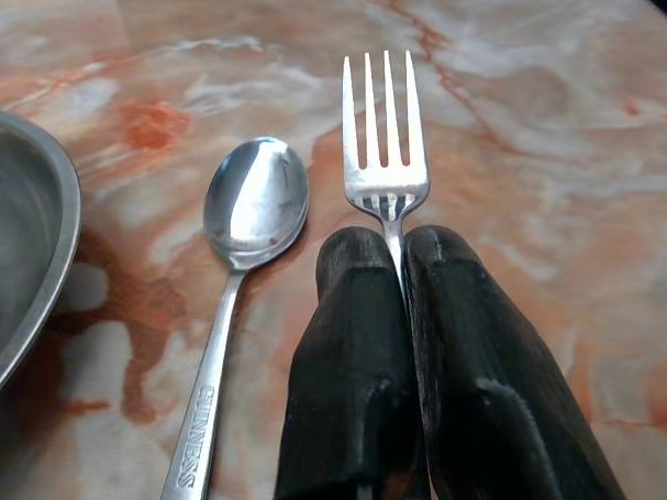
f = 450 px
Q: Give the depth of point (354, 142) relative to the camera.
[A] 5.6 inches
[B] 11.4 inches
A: A
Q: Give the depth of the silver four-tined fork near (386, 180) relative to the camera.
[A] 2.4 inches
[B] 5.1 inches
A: B
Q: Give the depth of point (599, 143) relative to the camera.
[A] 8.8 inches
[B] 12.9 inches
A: A
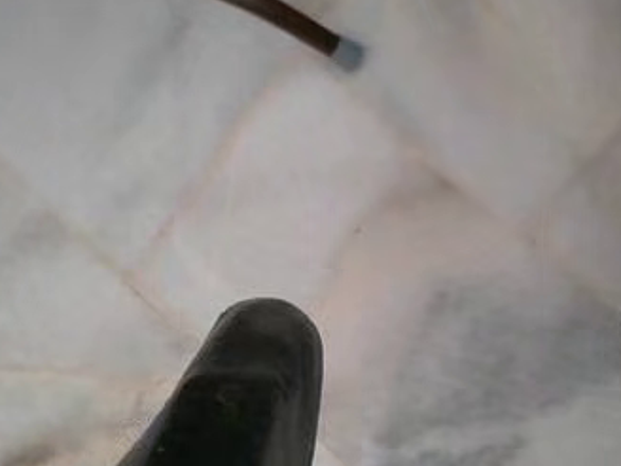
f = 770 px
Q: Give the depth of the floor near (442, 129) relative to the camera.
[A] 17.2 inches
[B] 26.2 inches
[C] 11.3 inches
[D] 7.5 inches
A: B
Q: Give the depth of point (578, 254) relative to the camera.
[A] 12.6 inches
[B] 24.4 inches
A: B
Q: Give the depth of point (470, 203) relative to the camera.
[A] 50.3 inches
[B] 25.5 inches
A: B
